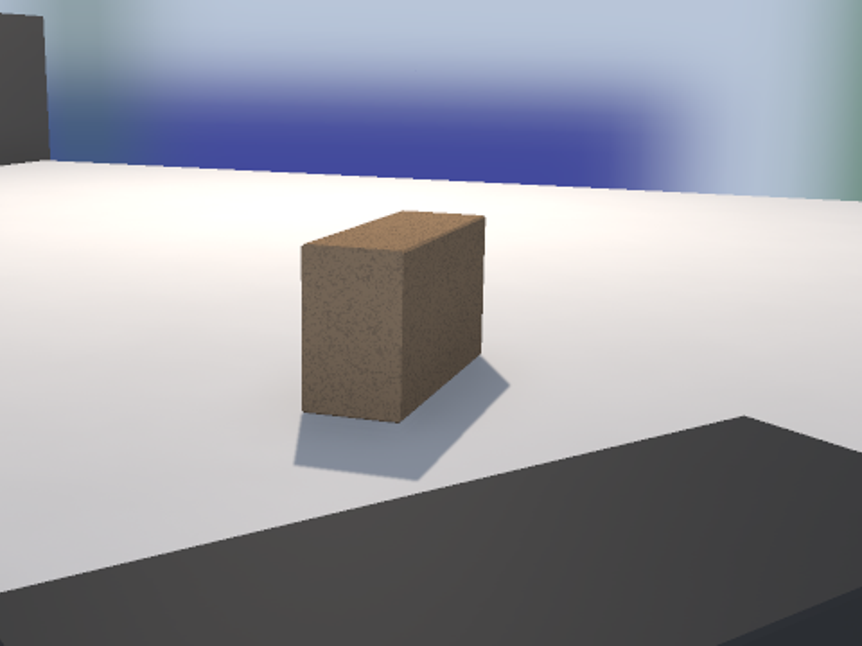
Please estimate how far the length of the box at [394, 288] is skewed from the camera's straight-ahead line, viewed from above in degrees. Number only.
17
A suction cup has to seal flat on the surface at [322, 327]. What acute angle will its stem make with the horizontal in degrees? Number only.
0
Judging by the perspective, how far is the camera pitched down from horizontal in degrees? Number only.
13
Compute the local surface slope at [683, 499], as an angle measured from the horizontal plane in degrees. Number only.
0
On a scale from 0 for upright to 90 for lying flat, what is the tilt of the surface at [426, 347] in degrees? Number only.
0
